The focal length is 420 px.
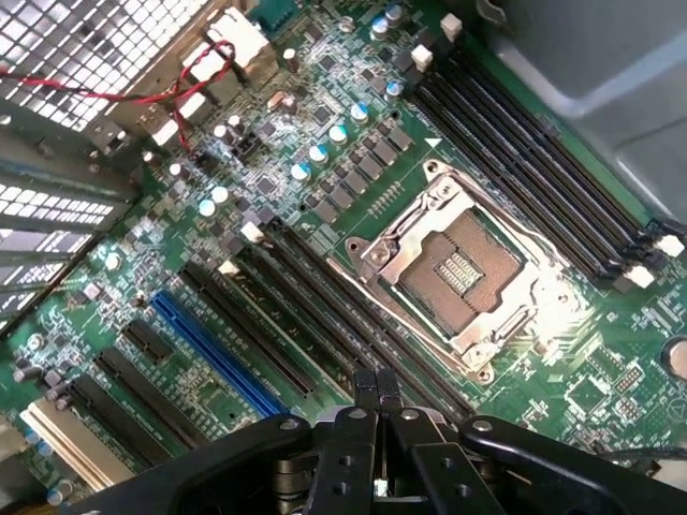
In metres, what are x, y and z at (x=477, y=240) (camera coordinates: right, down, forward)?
(0.067, -0.011, 0.211)

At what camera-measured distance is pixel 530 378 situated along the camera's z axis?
21.3cm

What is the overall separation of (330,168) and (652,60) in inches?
5.36

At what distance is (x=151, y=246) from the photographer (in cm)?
21.6

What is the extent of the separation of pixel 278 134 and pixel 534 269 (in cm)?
14.4

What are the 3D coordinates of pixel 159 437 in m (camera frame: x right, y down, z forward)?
(-0.095, 0.090, 0.216)

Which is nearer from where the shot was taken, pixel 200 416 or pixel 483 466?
pixel 483 466

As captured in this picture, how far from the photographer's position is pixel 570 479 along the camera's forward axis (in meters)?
0.083

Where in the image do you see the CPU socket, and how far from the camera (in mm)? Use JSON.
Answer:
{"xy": [462, 268], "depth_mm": 213}

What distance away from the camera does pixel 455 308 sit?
0.693 feet

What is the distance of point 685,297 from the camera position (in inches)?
8.35

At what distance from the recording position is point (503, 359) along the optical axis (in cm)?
21.3

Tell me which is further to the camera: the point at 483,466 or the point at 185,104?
the point at 185,104

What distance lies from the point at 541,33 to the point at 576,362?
157 millimetres

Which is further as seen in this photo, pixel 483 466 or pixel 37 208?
pixel 37 208

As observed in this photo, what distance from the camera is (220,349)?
209 millimetres

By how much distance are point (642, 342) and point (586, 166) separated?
0.094 m

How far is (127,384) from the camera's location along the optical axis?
0.206 m
